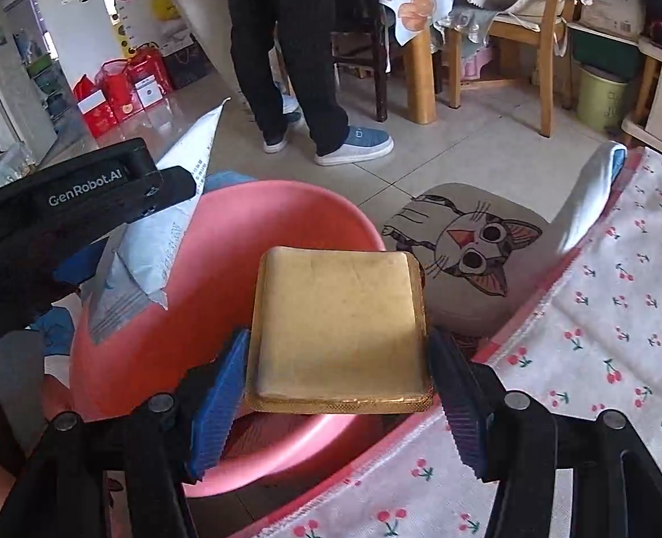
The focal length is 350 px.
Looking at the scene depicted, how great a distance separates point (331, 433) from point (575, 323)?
0.167m

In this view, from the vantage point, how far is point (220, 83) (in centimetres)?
224.1

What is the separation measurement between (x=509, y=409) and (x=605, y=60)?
1.503 metres

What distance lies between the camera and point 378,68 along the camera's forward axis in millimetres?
1152

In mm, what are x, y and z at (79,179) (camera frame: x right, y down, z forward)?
(-79, -26, 87)

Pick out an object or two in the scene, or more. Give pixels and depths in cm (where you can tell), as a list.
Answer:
- cherry-print table (656, 322)
- gold packet (338, 329): 11.4 cm

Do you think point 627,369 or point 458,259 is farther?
point 458,259

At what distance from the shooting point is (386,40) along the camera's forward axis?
41.68 inches

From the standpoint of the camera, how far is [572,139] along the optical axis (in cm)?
104.3

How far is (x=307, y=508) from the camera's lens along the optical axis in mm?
154

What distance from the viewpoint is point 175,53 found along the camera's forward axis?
88.46 inches

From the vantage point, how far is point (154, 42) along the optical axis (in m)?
2.244

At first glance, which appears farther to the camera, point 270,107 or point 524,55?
point 524,55

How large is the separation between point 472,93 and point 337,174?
820mm

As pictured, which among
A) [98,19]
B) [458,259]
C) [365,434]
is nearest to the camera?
[365,434]

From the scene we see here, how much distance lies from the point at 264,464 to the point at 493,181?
1.057m

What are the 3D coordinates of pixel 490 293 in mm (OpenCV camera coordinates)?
(209, 35, 430)

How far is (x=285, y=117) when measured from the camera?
4.404ft
